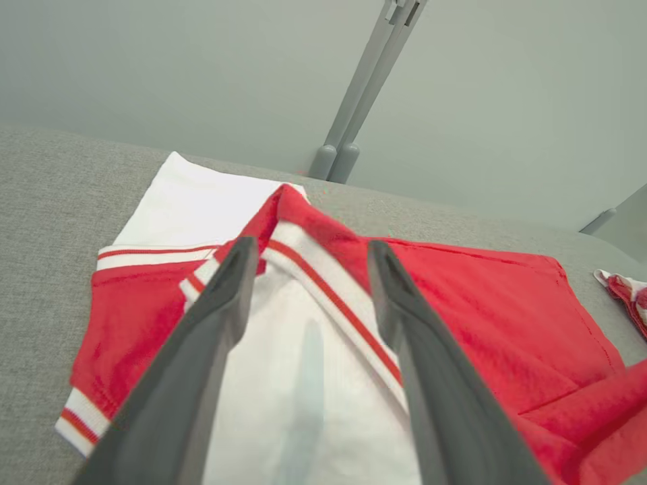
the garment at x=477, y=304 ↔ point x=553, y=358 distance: 6.7 cm
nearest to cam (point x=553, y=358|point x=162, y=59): point x=553, y=358
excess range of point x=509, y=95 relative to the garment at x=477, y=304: 36.5 cm
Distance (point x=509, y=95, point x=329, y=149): 36.2 cm
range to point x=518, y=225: 42.8 cm
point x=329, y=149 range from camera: 61.7 cm
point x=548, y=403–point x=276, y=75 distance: 50.9 cm
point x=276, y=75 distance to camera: 49.7 cm
